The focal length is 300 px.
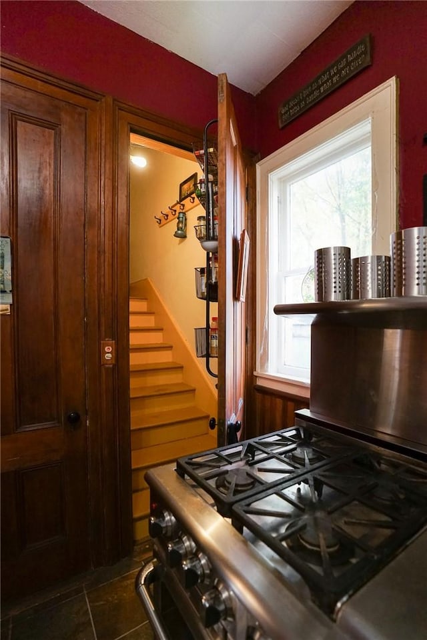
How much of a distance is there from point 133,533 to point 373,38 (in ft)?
8.82

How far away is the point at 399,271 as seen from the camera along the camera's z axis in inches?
33.3

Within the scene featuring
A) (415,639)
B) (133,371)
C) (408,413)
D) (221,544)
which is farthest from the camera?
(133,371)

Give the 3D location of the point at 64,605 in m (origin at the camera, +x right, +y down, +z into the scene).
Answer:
(-0.68, 1.29, 1.34)

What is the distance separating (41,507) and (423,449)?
1.62m

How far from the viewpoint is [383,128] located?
4.04 feet

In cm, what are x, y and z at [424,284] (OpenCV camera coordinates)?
(57, -10, 79)

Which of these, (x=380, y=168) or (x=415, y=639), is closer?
(x=415, y=639)

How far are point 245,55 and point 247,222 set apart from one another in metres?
0.90

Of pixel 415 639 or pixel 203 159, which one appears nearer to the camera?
pixel 415 639

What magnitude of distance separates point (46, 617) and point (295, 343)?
5.78ft

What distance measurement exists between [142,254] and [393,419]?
3695 mm

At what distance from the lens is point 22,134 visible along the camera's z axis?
132 cm

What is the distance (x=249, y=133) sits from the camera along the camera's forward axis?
1973mm

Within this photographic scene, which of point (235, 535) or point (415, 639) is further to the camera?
point (235, 535)

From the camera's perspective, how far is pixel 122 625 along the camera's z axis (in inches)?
49.5

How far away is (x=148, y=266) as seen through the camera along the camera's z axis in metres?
3.88

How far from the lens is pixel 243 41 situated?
62.5 inches

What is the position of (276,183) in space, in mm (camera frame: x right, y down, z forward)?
(401, -872, 1877)

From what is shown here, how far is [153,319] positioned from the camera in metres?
3.59

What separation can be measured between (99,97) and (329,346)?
162 centimetres

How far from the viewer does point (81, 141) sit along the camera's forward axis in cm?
144

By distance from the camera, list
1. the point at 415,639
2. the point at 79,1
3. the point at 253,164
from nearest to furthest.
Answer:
the point at 415,639 < the point at 79,1 < the point at 253,164
